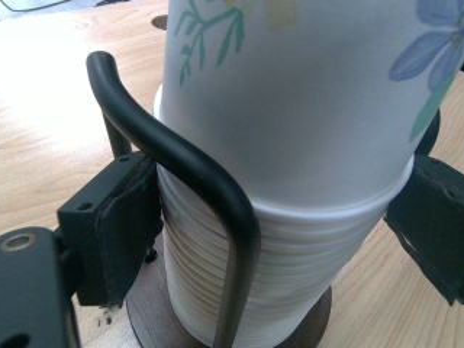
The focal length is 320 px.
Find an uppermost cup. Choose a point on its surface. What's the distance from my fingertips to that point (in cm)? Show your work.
Where the fingertips would meet: pixel (282, 195), depth ≈ 11.4 cm
Uppermost cup: pixel (308, 81), depth ≈ 4.6 cm
Ahead = object depth − fingertip depth = 4.6 − 11.4 = -6.8 cm
Right of the fingertips ≈ -0.2 cm
Down from the fingertips ≈ -2.1 cm
Distance = √(ahead² + right² + down²) = √((-6.8)² + (-0.2)² + (-2.1)²) = 7.1 cm
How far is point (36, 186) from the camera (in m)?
0.201
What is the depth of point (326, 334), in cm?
16.2
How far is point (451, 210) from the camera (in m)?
0.073
